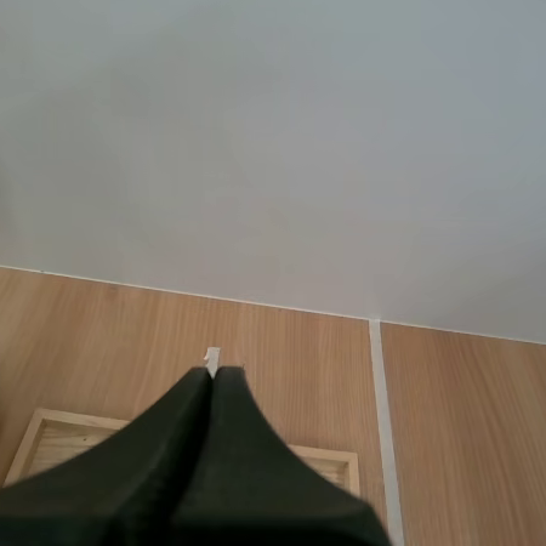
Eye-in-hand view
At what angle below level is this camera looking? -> 50 deg
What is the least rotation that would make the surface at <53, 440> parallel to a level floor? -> 5 deg
